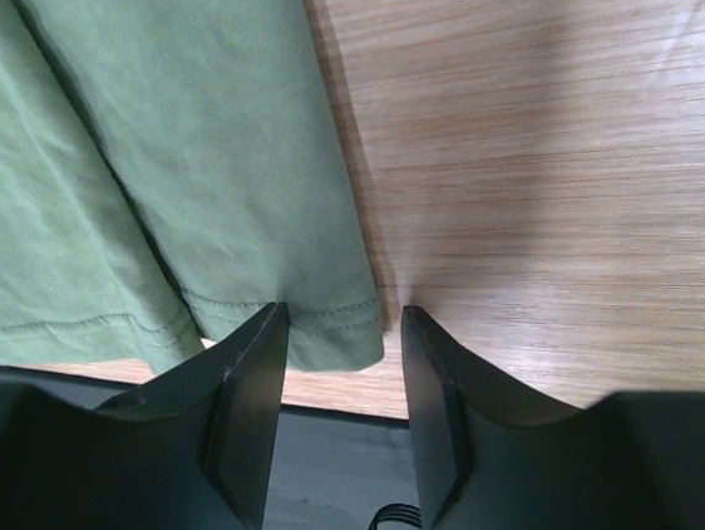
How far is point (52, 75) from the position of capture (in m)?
0.128

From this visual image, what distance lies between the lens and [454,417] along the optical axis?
7.2 centimetres

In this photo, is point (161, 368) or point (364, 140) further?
point (161, 368)

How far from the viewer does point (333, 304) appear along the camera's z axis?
0.146 meters

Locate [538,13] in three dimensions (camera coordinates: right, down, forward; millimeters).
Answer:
(36, -49, 93)

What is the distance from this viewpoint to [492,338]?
0.474ft

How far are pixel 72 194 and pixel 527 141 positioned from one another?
124 mm

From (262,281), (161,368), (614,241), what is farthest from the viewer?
(161,368)

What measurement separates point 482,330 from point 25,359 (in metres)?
0.188

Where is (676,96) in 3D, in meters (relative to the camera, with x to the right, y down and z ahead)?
(0.063, -0.033, 0.093)

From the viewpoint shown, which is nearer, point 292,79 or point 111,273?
point 292,79

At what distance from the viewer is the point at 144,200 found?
0.476 feet

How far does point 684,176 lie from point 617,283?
3.0cm

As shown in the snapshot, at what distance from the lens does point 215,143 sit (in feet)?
0.418

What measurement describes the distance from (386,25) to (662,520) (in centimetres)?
10.0

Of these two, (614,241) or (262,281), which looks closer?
(614,241)

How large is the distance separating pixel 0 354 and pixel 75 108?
13.2cm

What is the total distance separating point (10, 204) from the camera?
0.160m

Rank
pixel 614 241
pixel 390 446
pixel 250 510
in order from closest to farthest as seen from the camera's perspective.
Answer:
pixel 250 510 < pixel 614 241 < pixel 390 446

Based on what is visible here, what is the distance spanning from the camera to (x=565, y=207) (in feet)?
0.374

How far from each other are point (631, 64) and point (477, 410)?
2.90 inches

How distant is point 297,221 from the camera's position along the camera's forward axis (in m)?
0.134

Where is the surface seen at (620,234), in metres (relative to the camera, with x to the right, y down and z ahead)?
(0.062, -0.007, 0.113)
